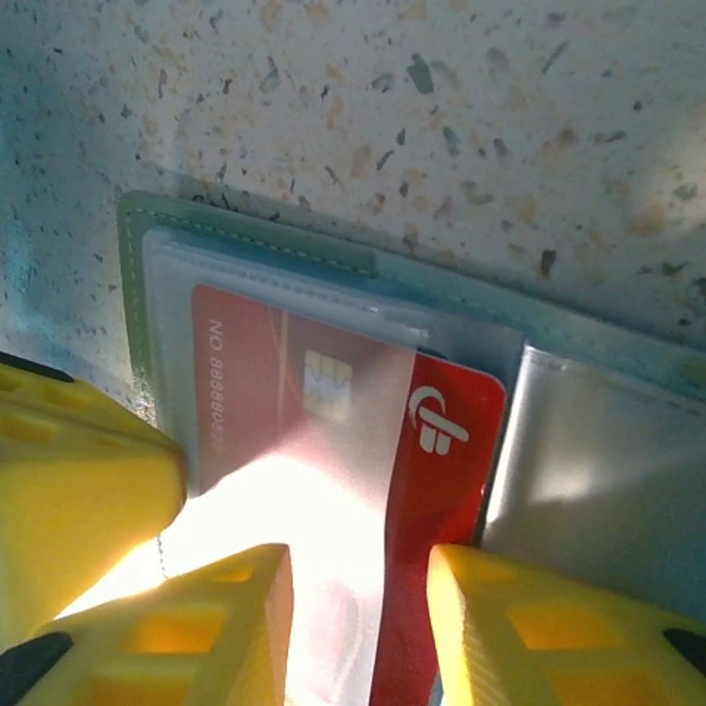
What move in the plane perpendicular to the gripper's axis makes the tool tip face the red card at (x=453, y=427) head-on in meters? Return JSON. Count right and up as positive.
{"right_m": 0.012, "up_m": 0.028}
